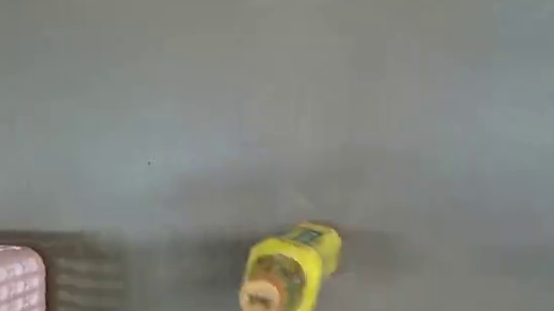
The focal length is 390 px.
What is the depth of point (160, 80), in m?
0.508
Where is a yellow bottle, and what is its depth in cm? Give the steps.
Pixel: (289, 265)
Edges: (246, 262), (322, 281)
Span in the image = sqrt((322 - 246)^2 + (281 - 262)^2) = 78 px
Real span: about 6.3 cm
Depth = focal length * real span / span in the image = 390 * 6.3 / 78 = 31.5 cm
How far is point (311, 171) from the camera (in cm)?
47.7
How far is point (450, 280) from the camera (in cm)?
45.3
